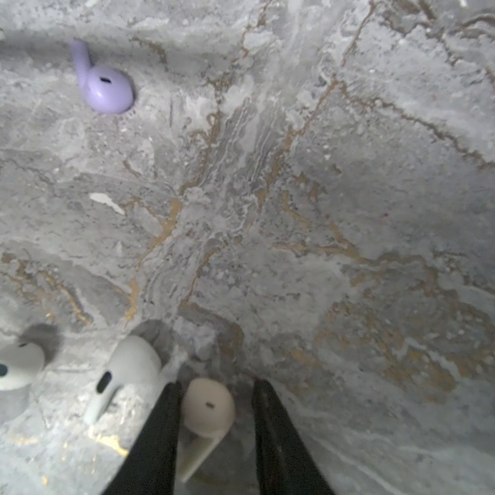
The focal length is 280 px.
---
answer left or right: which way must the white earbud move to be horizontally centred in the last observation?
Right
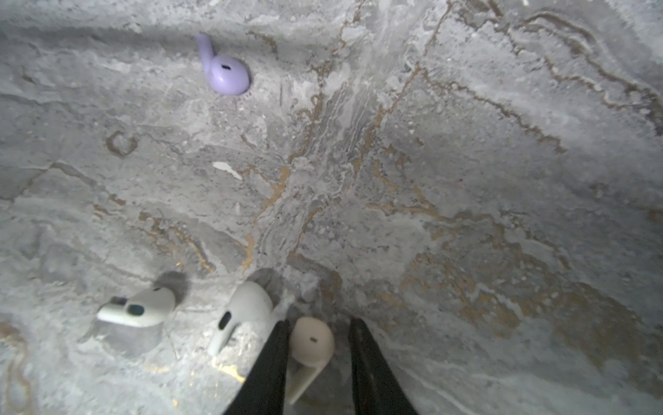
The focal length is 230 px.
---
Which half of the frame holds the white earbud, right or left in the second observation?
Left
